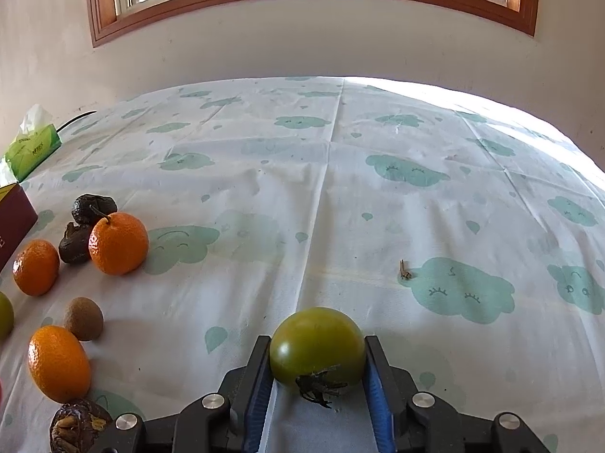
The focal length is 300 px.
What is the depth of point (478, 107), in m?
0.404
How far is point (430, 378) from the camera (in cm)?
11.7
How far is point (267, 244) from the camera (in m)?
0.174
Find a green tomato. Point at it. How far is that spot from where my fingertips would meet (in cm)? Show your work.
Where the fingertips would meet: pixel (319, 351), depth: about 12.9 cm
Green tomato: pixel (317, 346), depth: about 9.6 cm
Ahead = object depth - fingertip depth = 9.6 - 12.9 = -3.3 cm
Right of the fingertips: about -0.1 cm
Down from the fingertips: about -1.1 cm
Total distance = sqrt(ahead^2 + right^2 + down^2) = sqrt((-3.3)^2 + (-0.1)^2 + (-1.1)^2) = 3.5 cm
